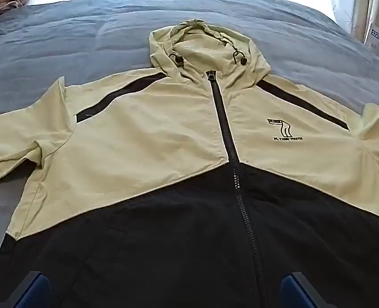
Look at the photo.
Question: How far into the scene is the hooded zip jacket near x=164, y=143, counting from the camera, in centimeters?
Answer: 38.8

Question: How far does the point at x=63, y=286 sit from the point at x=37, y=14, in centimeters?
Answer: 118.8

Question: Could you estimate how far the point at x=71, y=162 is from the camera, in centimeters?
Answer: 34.6

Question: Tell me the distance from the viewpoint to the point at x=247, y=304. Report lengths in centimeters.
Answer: 21.6

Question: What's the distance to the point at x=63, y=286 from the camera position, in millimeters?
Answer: 218

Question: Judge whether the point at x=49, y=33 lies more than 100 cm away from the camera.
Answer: Nope

